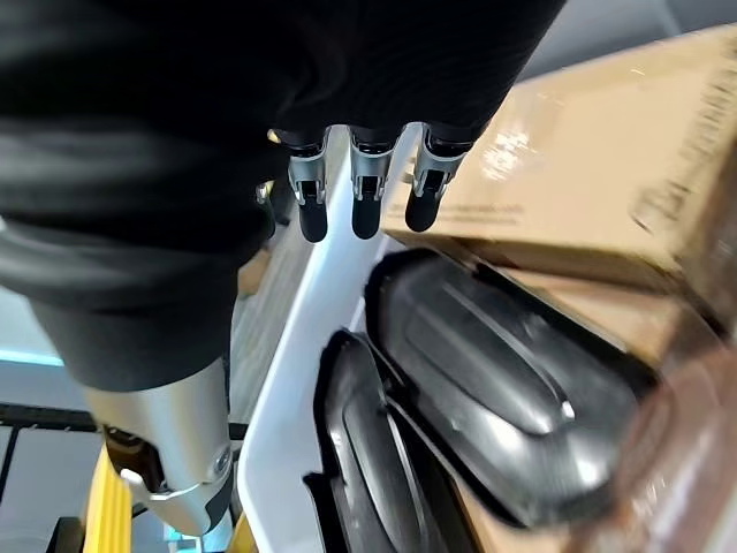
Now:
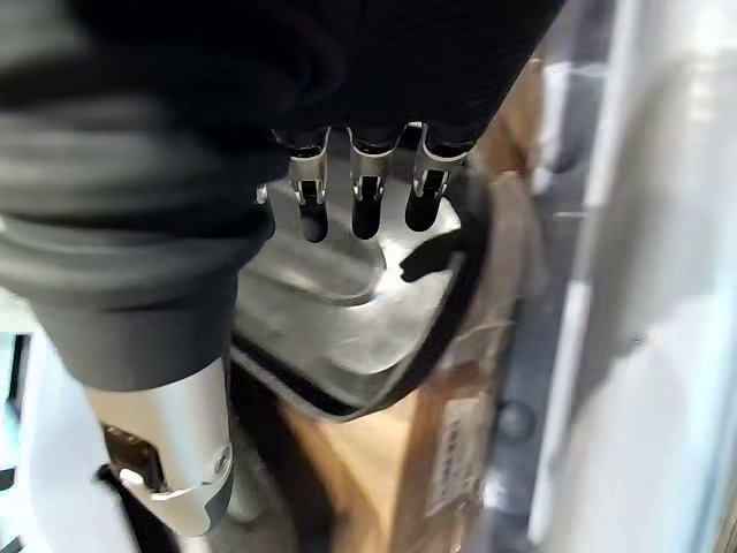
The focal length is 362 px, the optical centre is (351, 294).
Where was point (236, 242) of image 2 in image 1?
on the gripper
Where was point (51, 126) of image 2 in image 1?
on the gripper
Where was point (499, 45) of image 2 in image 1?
on the gripper
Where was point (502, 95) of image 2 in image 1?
on the gripper
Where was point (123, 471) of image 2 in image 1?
on the gripper
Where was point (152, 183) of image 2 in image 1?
on the gripper
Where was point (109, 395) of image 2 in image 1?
on the gripper
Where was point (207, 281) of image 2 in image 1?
on the gripper
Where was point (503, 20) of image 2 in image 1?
on the gripper
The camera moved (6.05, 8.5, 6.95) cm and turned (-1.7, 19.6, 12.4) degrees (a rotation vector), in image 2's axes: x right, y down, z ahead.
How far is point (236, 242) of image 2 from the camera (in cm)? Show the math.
In image 1: it moves with the camera, so can't triangulate
Depth ≈ 6.2 cm
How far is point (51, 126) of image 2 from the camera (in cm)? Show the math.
In image 1: it moves with the camera, so can't triangulate
Depth ≈ 4.4 cm
